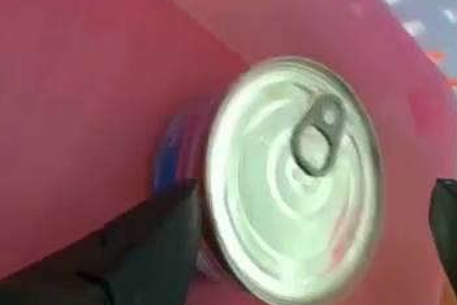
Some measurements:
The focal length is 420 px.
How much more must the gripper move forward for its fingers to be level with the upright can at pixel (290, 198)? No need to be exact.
Approximately 2 centimeters
